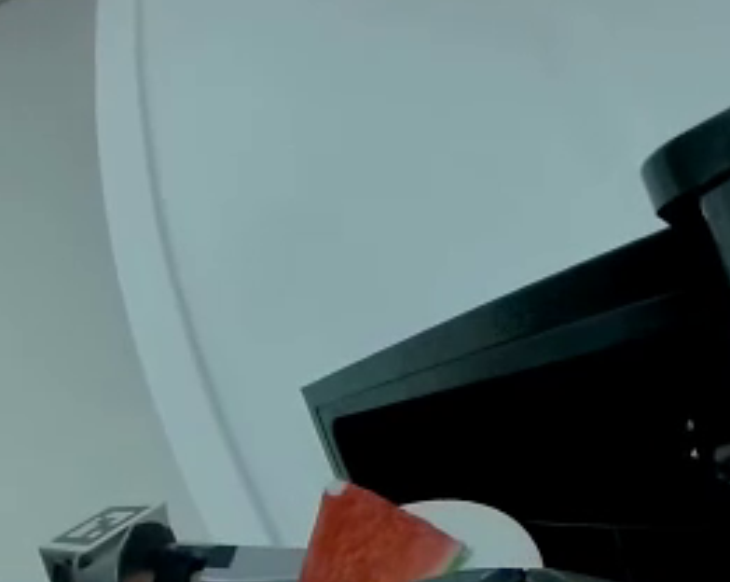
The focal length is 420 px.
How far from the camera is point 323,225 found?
0.811 metres

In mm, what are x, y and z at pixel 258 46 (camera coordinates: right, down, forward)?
(-244, -506, 894)

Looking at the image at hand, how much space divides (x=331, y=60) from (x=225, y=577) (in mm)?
932

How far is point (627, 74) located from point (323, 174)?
2.021 ft

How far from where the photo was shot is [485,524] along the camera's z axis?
20.1cm

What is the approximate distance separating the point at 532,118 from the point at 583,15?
0.816ft

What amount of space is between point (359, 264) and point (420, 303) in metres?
0.132

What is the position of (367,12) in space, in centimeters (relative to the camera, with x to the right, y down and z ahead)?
(-3.0, -62.5, 92.8)

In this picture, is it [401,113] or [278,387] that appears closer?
[278,387]

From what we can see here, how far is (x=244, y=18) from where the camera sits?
909mm

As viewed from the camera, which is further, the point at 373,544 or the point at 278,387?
the point at 278,387

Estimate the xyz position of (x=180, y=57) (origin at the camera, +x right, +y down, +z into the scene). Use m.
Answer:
(-0.402, -0.479, 0.881)

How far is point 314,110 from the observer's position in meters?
0.863

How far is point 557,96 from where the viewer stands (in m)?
0.894

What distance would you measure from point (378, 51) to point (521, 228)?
492 mm

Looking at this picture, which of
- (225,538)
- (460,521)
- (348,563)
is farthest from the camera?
(225,538)

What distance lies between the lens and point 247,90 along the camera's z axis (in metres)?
0.867

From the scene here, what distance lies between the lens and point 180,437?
71.8 centimetres

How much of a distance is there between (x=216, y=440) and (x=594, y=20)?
3.479 feet

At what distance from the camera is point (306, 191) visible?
2.706 feet

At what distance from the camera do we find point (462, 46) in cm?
92.3

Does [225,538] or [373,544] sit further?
[225,538]

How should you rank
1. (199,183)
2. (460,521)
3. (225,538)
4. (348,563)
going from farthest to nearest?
(199,183)
(225,538)
(460,521)
(348,563)
